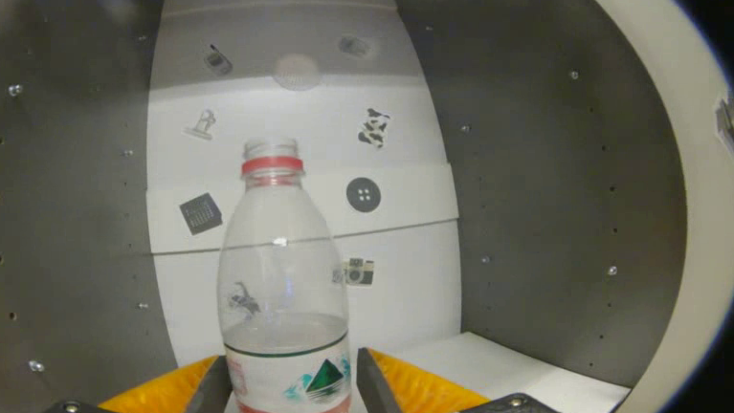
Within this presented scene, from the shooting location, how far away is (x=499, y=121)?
0.959 ft

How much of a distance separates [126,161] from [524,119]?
1.297 ft

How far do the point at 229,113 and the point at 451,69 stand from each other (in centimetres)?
28.8

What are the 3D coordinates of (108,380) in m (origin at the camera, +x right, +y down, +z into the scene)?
(-0.177, 0.154, 0.124)

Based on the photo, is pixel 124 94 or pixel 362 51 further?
pixel 362 51

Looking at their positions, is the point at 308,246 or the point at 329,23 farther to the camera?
the point at 329,23

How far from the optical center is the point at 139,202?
0.828ft

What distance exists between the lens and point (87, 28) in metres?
0.120

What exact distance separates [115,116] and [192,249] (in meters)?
0.183

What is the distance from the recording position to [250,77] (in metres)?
0.332

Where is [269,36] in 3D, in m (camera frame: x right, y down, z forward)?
(-0.122, -0.274, 0.347)

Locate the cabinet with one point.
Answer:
[525, 371]

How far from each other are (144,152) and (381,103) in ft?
1.006

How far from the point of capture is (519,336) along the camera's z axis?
0.278 m

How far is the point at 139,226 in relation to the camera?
0.245m

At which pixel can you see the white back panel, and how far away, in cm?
(305, 112), 34.7 cm

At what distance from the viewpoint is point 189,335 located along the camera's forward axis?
275mm

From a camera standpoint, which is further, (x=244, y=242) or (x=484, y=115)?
(x=484, y=115)

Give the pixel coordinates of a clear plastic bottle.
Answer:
(285,312)

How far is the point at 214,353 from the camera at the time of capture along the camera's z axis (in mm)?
282
